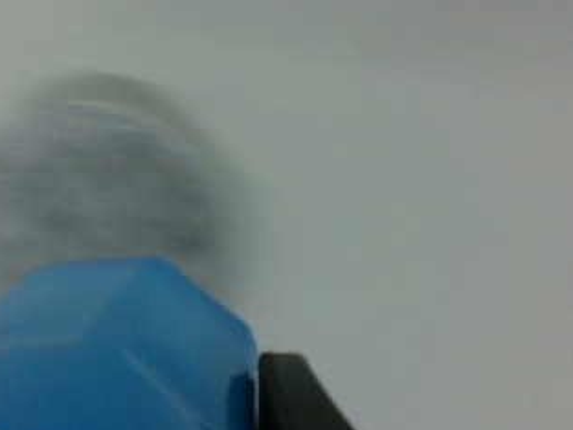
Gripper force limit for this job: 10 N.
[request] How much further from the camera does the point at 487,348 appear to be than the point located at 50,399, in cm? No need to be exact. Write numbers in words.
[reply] Six centimetres
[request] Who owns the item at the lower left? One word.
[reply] Unknown
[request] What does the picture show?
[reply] It shows a smooth blue object at the lower left with a dark piece beside it, and a blurred grey round shape behind it on a plain pale surface.
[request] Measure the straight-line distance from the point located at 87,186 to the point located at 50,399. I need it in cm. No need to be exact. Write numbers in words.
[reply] Seven centimetres
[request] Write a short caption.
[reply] A close, blurry view of a blue object and a round grey shape against a pale surface.
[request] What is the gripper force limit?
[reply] 10 N
